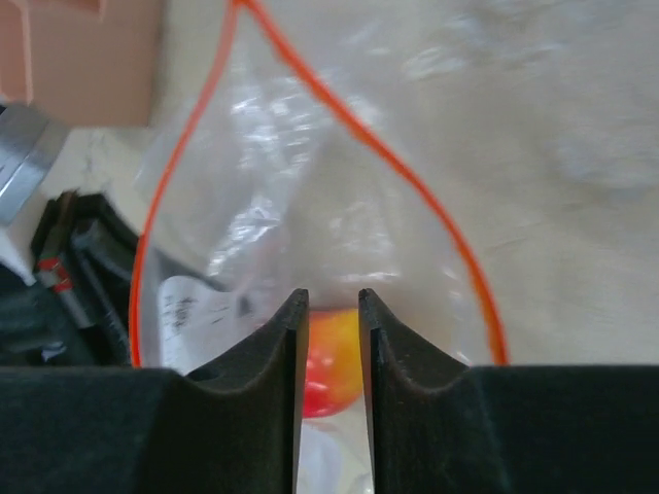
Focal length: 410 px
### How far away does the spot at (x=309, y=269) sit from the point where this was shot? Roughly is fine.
0.28 meters

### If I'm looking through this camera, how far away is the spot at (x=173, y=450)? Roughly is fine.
0.03 meters

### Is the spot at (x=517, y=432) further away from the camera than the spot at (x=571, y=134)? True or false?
False

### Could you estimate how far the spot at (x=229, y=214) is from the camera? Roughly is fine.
0.32 meters

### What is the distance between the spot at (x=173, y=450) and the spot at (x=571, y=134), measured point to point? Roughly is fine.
0.19 meters

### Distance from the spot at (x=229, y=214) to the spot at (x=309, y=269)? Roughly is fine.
0.09 meters

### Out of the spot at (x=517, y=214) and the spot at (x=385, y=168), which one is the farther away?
The spot at (x=385, y=168)

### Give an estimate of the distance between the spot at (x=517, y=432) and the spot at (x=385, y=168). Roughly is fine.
0.20 meters

